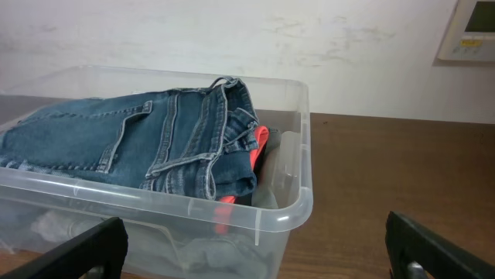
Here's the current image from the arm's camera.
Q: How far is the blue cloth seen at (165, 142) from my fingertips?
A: 19.8 centimetres
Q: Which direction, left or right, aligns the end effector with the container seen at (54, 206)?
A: left
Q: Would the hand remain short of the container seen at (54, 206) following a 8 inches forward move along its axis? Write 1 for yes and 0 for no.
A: 0
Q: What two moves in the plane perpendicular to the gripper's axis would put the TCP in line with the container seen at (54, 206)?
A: left: 15.9 centimetres and down: 6.6 centimetres
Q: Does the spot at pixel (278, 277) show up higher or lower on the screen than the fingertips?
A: lower
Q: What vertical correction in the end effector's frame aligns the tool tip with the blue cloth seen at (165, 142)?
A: down: 4.5 centimetres
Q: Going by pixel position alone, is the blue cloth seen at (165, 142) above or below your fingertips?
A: above
